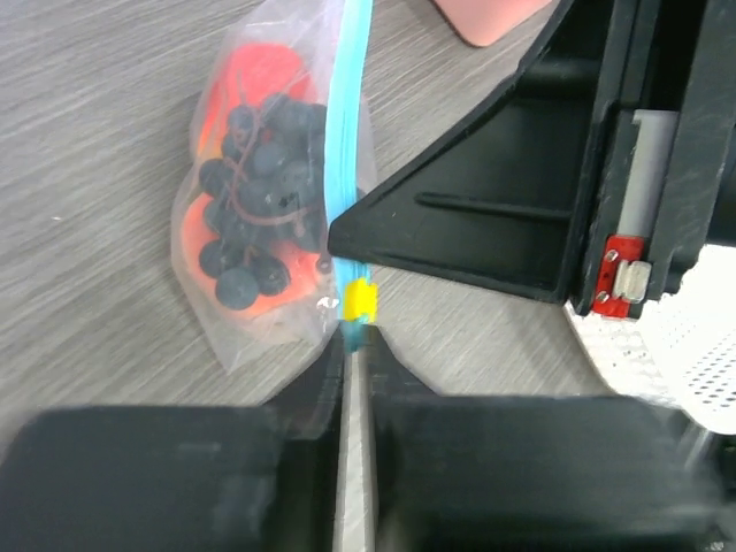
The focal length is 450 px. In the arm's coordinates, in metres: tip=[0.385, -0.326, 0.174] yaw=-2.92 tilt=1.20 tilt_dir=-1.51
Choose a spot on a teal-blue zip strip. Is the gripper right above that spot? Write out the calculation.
Teal-blue zip strip: at (343, 102)
Spot straight below the gripper: (358, 333)
Error right in the image ~ -0.007 m
Error up in the image ~ 0.086 m
Image right, in the arm's axes = (cos(yaw), sin(yaw)) = (cos(-2.92), sin(-2.92)) = (-0.976, -0.220)
Image up, in the arm's axes = (-sin(yaw), cos(yaw)) = (0.220, -0.976)
Move = error right * image right + error up * image up = -0.007 * (-0.976, -0.220) + 0.086 * (0.220, -0.976) = (0.026, -0.082) m
Target = tip + move = (0.385, -0.326) + (0.026, -0.082) = (0.411, -0.408) m
Length of the move = sqrt(0.026**2 + (-0.082)**2) = 0.086 m
Lined up (within 0.02 m)? 0.086 >= 0.02, so no
